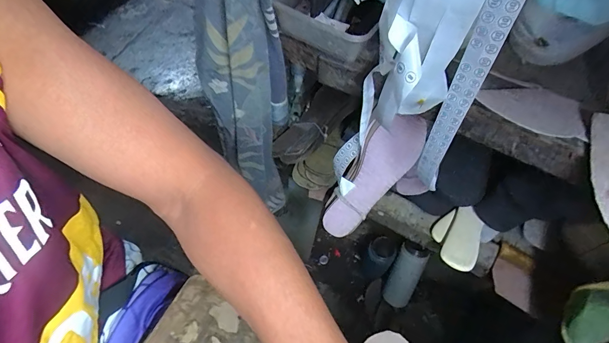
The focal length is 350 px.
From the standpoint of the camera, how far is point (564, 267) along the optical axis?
20.24 inches

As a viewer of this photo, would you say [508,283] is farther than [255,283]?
Yes

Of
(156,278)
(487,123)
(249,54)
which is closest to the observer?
(487,123)

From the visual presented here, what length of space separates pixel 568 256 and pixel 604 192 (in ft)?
0.845

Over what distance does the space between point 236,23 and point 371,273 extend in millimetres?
830

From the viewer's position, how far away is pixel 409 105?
383 millimetres

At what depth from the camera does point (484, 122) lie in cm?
35.8

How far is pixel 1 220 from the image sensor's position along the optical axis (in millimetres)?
234

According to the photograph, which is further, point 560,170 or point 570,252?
point 570,252

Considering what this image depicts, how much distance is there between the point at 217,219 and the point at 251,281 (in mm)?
60

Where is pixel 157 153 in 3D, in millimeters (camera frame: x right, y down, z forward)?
(-119, -15, 280)

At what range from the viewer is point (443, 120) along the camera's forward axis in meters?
0.372

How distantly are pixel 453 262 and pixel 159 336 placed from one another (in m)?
0.401

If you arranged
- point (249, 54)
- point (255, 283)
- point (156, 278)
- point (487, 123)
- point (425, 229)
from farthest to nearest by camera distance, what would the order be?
point (425, 229)
point (156, 278)
point (249, 54)
point (487, 123)
point (255, 283)

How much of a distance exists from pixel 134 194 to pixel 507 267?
1.704 feet

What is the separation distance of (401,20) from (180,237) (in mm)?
277

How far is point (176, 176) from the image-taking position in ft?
0.957

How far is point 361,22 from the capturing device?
1.230 feet

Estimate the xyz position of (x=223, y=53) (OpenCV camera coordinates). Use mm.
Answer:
(-93, -135, 401)

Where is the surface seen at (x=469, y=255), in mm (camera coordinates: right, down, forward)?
(240, 122, 505)

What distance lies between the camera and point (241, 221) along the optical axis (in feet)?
0.988

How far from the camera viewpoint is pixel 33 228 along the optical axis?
0.824 ft

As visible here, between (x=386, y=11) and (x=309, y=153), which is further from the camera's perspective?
(x=309, y=153)
